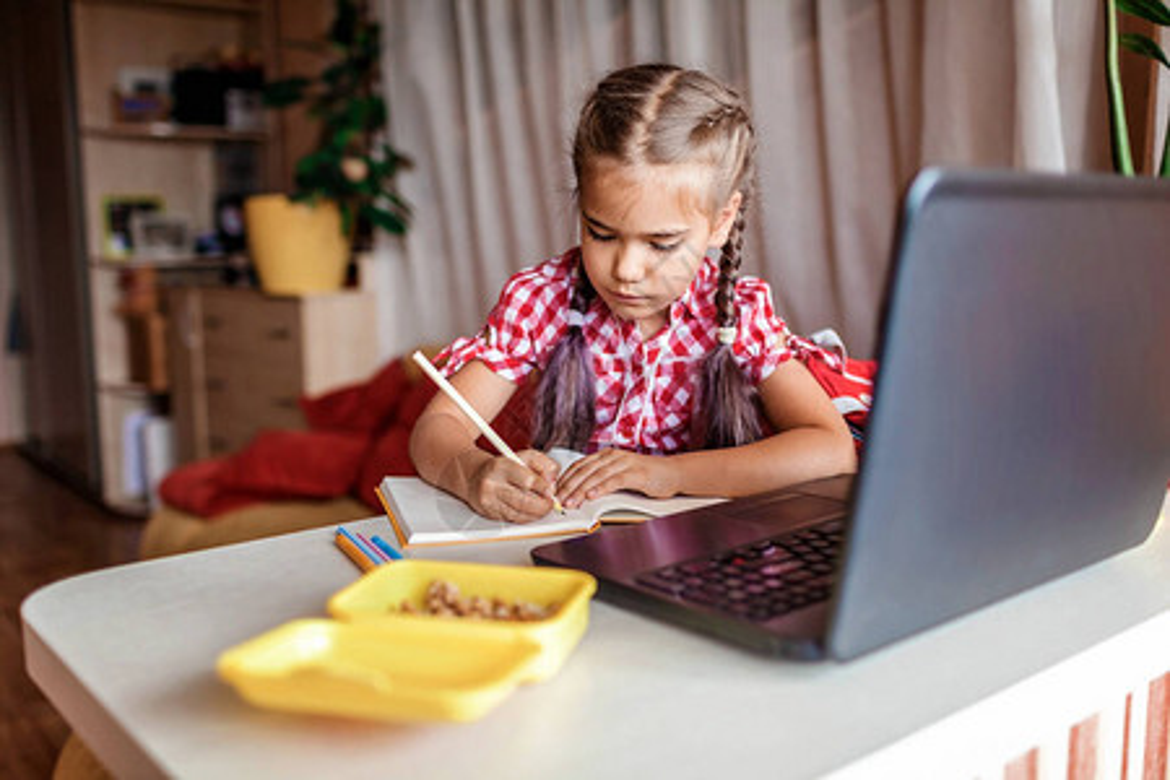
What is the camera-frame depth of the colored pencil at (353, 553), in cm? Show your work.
Edge pixels: (334, 534), (371, 571)
Actual span parallel to the image plane: about 3.8 cm
Span in pixels = sqrt((371 - 334)^2 + (571 - 534)^2) = 52 px
Focal length: about 1080 px
Distance = focal length * actual span / span in pixels = 1080 * 3.8 / 52 = 78.9 cm
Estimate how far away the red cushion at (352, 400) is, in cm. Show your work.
Edge pixels: (305, 422), (412, 376)
Actual span parallel to the image plane: about 28.4 cm
Span in pixels = sqrt((412 - 305)^2 + (422 - 376)^2) = 116 px
Distance = focal length * actual span / span in pixels = 1080 * 28.4 / 116 = 264.4 cm
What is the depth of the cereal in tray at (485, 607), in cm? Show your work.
Edge pixels: (402, 601), (555, 612)
Actual span parallel to the image plane: about 8.6 cm
Span in pixels = sqrt((555 - 402)^2 + (612 - 601)^2) = 153 px
Distance = focal length * actual span / span in pixels = 1080 * 8.6 / 153 = 60.7 cm
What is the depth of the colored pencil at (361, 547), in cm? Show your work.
Edge pixels: (336, 528), (377, 567)
Actual span parallel to the image plane: about 4.0 cm
Span in pixels = sqrt((377 - 336)^2 + (567 - 528)^2) = 57 px
Distance = focal length * actual span / span in pixels = 1080 * 4.0 / 57 = 75.8 cm
